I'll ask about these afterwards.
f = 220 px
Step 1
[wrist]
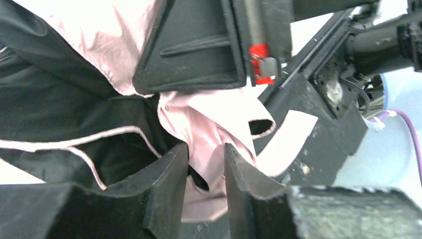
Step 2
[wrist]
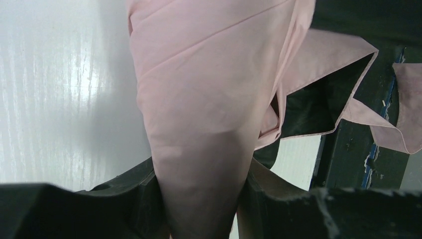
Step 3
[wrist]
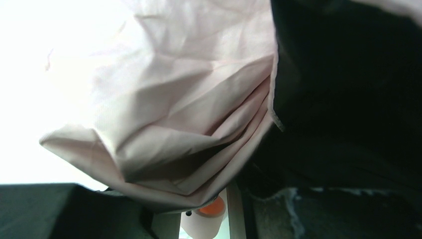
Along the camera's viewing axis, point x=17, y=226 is 3.0 centimeters out.
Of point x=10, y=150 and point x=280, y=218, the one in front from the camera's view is point x=280, y=218.
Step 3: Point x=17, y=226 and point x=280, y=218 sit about 3.9 centimeters from each other.
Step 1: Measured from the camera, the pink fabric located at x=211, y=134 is 13.9 centimeters away.
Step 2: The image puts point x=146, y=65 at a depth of 8.0 centimeters.
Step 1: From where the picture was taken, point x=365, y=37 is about 26.6 centimeters away.
